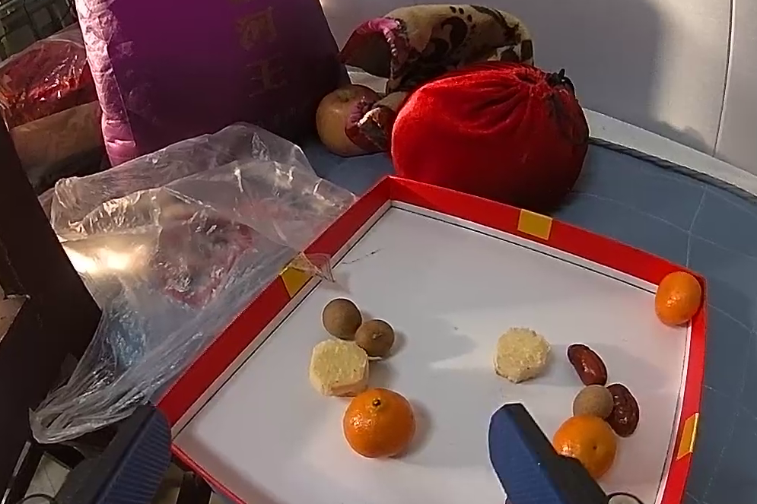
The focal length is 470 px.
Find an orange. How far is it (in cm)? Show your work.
Pixel: (380, 421)
Edge pixels: (342, 422), (415, 422)
Apparent size = 415 - 342 = 73 px
Physical size ≈ 3.5 cm
Depth = focal length * physical size / apparent size = 470 * 3.5 / 73 = 22.5 cm
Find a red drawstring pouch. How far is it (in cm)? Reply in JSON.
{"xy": [502, 133], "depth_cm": 32.6}
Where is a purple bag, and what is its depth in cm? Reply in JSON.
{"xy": [206, 30], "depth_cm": 37.2}
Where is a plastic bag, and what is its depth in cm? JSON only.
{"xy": [176, 236], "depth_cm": 35.8}
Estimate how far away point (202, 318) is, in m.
0.320
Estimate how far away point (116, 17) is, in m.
0.344
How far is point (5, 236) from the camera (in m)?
0.268
